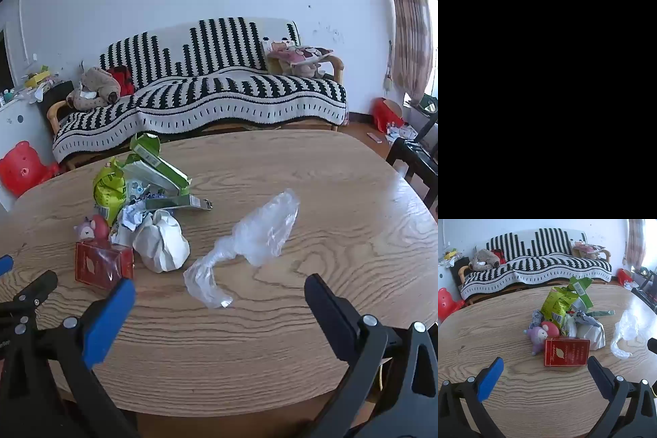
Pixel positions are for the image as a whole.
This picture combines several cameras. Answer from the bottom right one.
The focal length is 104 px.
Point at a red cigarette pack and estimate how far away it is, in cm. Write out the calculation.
Pixel: (566, 352)
Edge pixels: (566, 366), (566, 336)
Size in the image = 366 - 336 = 30 px
Real size ≈ 5.8 cm
Depth = focal length × real size / size in the image = 104 × 5.8 / 30 = 20.1 cm
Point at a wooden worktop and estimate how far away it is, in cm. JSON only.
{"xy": [527, 395], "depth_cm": 16.7}
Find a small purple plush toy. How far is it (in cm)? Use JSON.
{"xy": [538, 337], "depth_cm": 22.0}
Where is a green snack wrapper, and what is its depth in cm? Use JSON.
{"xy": [557, 303], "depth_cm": 21.1}
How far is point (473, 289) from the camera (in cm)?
77.2
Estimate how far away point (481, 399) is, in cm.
5.3
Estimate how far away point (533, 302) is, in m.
0.384
